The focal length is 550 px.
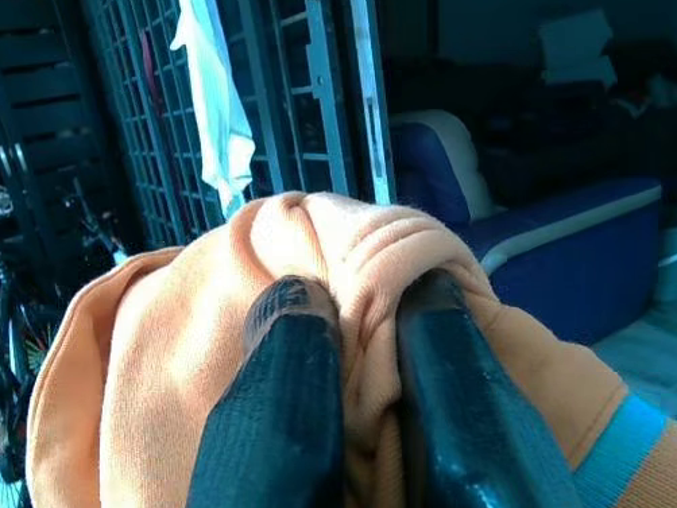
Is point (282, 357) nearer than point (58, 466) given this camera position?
Yes

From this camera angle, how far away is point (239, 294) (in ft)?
0.360

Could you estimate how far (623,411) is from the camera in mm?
92

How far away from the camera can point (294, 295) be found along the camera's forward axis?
0.263 ft

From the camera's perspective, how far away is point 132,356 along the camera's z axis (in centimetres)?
11.2

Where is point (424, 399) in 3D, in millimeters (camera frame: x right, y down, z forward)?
(10, 17, 63)

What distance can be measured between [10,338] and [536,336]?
4.969 feet

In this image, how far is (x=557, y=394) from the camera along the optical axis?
90 millimetres

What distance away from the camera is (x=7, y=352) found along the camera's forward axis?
1323 mm

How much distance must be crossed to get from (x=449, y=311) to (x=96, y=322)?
0.311 ft

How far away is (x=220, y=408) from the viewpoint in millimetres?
64

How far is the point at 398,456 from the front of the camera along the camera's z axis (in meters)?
0.069

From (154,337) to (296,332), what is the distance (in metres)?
0.055

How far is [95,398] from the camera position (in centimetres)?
12.3

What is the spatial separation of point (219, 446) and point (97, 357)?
8.1cm

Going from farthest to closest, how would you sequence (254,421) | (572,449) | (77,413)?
(77,413) > (572,449) > (254,421)

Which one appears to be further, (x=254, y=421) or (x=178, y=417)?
(x=178, y=417)

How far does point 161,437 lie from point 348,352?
0.151 feet

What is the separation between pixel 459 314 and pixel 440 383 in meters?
0.014

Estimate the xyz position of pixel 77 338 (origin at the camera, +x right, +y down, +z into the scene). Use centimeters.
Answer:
(-6.3, 2.0, 12.9)

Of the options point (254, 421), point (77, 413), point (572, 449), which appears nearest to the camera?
point (254, 421)

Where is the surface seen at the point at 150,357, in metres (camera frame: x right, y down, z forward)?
(-0.038, 0.021, 0.110)

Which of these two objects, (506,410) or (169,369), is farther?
(169,369)
